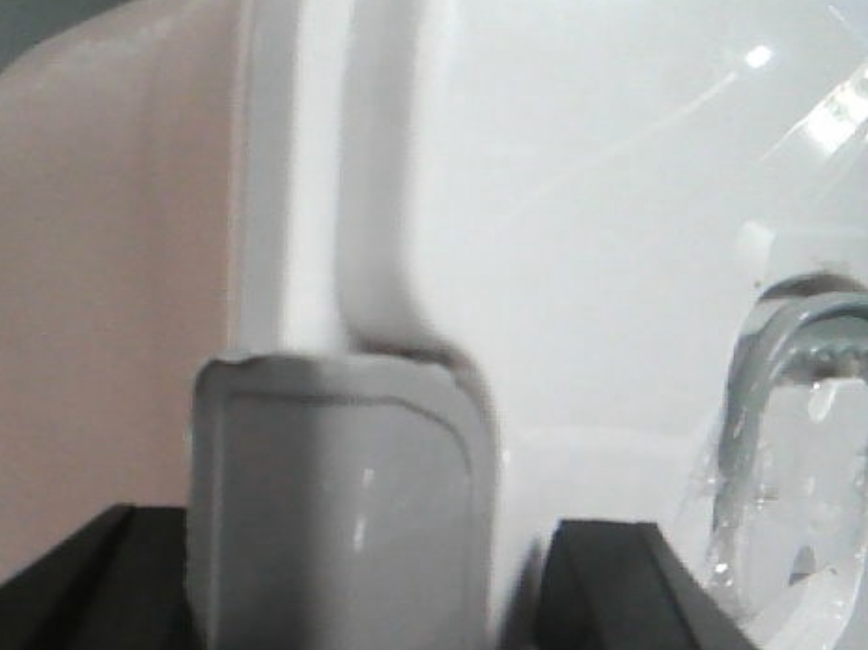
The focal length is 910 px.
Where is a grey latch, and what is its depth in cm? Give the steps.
Pixel: (333, 593)
Opposite edges: (201, 607), (485, 616)
Span in the image = √((485 - 201)² + (616 - 607)²) = 284 px
Real span ≈ 3.1 cm
Distance = focal length · real span / span in the image = 910 · 3.1 / 284 = 9.9 cm
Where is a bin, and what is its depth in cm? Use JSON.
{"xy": [575, 221], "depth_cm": 11.9}
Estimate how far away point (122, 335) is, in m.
0.148
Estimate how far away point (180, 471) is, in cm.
14.7
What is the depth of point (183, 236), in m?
0.125
